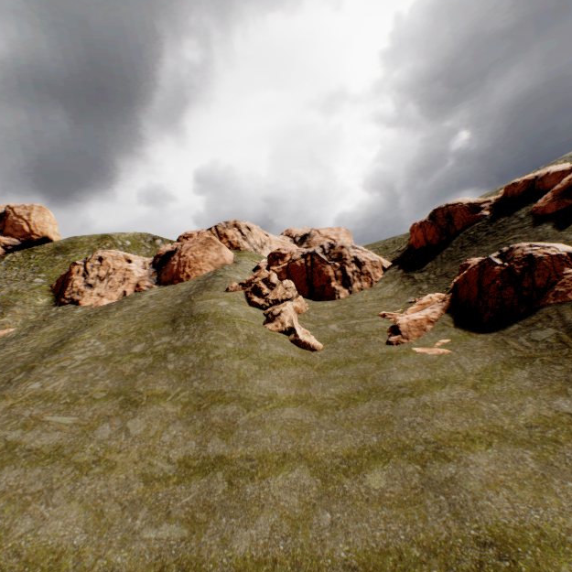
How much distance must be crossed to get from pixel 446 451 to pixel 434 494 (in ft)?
5.15

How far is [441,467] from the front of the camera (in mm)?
8489

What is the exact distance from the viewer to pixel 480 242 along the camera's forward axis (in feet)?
72.9

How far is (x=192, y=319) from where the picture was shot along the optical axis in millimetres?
20201

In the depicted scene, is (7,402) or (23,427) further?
(7,402)

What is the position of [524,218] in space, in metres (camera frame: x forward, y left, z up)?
(20.35, -16.51, 4.67)

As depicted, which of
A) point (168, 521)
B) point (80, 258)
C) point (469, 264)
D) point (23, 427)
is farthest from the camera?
point (80, 258)

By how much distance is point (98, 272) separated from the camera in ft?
120

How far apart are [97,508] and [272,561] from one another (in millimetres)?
6014

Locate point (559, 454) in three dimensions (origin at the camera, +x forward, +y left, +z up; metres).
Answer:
(8.00, -7.38, -4.55)

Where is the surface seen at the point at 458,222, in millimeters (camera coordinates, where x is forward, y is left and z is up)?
(26539, -15616, 5693)

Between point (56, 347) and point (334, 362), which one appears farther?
point (56, 347)

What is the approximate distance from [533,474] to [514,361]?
538cm

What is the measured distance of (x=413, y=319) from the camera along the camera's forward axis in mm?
17013

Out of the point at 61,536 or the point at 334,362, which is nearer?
the point at 61,536

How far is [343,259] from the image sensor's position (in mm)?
28544

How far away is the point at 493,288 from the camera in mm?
15457

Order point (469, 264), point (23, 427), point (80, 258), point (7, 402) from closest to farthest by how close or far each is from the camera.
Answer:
point (23, 427), point (7, 402), point (469, 264), point (80, 258)

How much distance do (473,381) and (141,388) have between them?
15056mm

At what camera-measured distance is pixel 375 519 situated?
301 inches

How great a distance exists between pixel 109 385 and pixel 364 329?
15.0m

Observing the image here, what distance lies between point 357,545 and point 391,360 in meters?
8.78

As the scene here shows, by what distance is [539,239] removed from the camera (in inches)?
687
